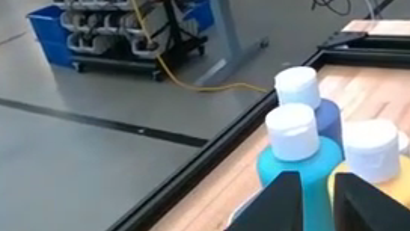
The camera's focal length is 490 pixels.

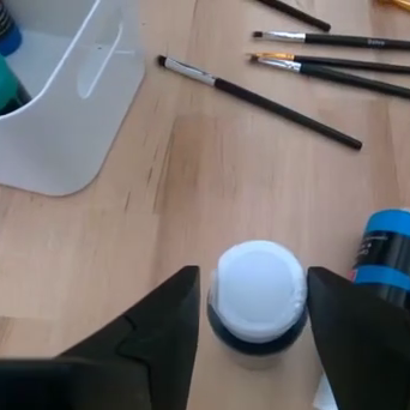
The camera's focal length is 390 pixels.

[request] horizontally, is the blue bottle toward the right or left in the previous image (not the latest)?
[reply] right
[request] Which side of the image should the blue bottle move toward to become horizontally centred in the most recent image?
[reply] left
